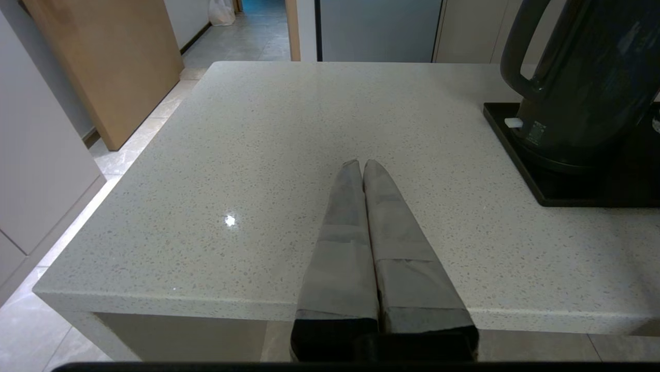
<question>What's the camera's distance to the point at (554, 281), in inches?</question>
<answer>~13.5 in</answer>
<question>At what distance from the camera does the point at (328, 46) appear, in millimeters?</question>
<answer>~1967 mm</answer>
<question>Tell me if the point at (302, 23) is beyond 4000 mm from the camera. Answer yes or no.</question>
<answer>No</answer>
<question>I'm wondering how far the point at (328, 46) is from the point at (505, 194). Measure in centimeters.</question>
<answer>~175.2 cm</answer>
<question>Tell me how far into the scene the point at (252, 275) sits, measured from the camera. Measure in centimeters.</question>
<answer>~35.3 cm</answer>
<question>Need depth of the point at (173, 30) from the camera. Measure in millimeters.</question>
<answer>~2852 mm</answer>
